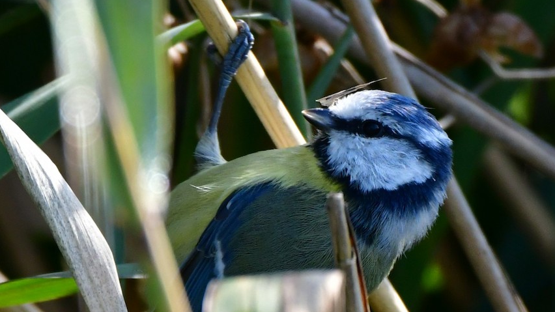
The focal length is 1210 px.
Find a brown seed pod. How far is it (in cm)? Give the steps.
Position in the image: (479, 37)
Opposite edges: (430, 42), (534, 32)
Apparent size = sqrt((534 - 430)^2 + (42 - 32)^2) = 104 px
True size: about 2.2 cm
Depth = focal length * true size / apparent size = 1210 * 2.2 / 104 = 25.6 cm
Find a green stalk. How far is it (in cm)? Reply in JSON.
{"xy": [281, 3], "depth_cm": 22.1}
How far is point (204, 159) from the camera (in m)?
0.250
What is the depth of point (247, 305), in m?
0.150
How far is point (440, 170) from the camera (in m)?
0.239
